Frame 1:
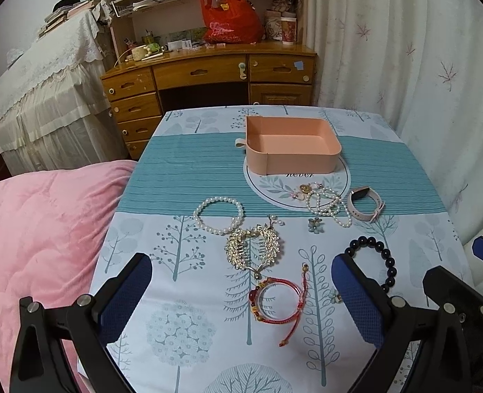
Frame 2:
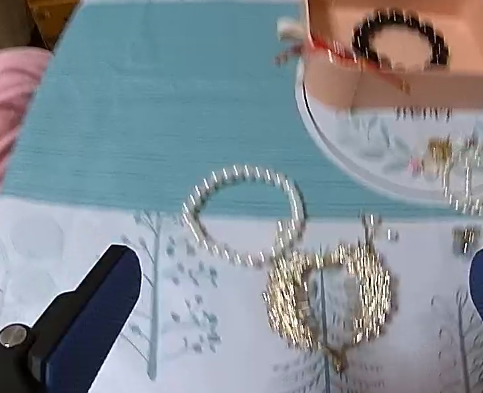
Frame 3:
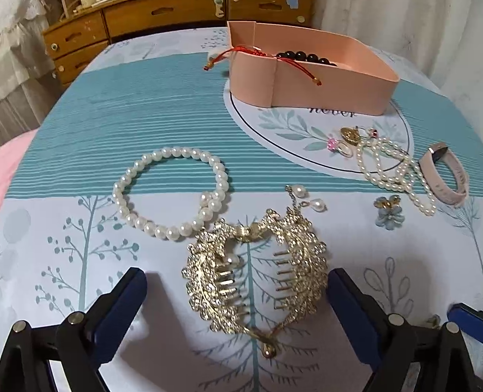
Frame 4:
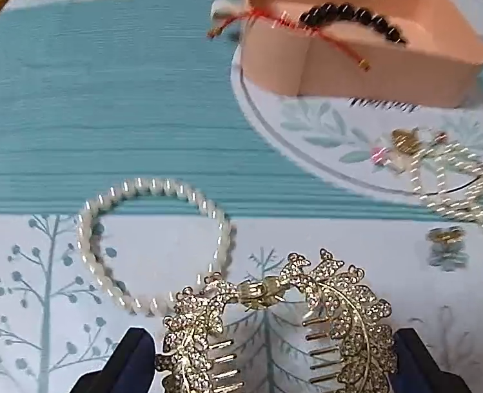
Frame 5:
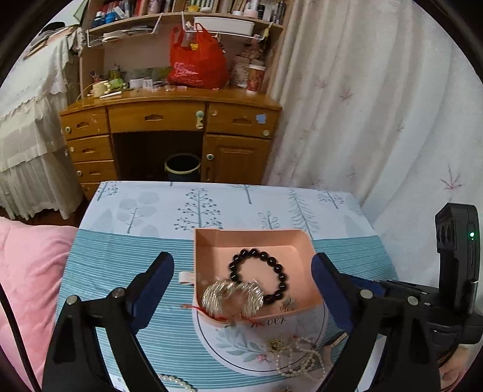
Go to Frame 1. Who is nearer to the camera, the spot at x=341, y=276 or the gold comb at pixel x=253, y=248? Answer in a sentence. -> That would be the spot at x=341, y=276.
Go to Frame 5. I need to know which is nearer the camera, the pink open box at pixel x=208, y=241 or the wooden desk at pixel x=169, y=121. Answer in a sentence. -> That would be the pink open box.
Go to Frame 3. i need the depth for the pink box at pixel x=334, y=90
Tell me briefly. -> 7.0 inches.
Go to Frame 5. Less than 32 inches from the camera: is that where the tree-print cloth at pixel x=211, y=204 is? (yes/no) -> yes
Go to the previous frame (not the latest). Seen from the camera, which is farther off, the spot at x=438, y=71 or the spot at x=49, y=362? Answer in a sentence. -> The spot at x=438, y=71 is more distant.
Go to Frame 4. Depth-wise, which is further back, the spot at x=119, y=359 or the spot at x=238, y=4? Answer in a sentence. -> The spot at x=238, y=4 is farther.
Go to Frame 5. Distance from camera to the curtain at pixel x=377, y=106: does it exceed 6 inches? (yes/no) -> yes
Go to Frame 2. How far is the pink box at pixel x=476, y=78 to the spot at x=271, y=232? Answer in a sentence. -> That's roughly 7.3 inches.
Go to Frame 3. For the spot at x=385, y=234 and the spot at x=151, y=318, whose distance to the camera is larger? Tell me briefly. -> The spot at x=385, y=234, by depth.
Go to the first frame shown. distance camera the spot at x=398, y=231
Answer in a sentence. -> It's 11.1 inches away.
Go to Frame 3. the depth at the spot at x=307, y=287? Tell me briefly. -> 4.3 inches, roughly.
